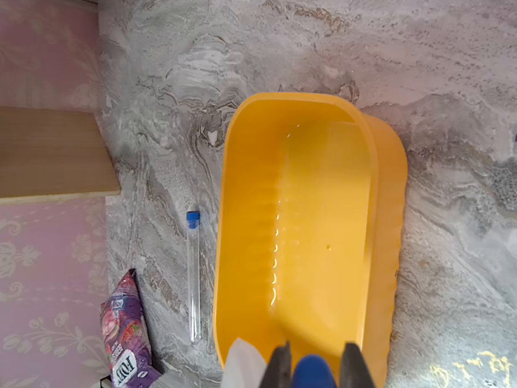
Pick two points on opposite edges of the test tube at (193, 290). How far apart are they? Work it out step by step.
Actual span ≈ 16.5 cm
Opposite edges: (192, 210), (195, 343)
Span in the image = √((195 - 192)² + (343 - 210)²) = 133 px
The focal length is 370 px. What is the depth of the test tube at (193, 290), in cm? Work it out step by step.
Depth = focal length · actual span / span in the image = 370 · 16.5 / 133 = 45.9 cm
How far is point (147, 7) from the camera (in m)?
0.586
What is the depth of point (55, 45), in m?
0.722
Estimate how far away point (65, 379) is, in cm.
69.2
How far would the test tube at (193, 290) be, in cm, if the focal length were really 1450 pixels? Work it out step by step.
Depth = focal length · actual span / span in the image = 1450 · 16.5 / 133 = 179.9 cm
